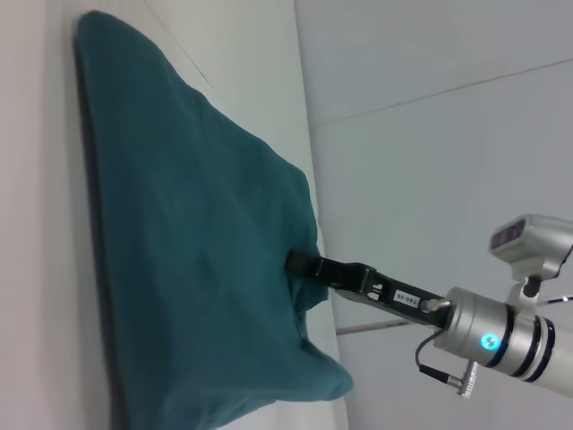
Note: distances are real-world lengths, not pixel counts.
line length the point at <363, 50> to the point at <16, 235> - 0.88 m
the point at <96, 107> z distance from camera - 0.32 m
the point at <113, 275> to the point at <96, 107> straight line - 0.10 m
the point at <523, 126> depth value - 0.86 m
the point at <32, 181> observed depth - 0.26 m
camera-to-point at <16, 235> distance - 0.25 m
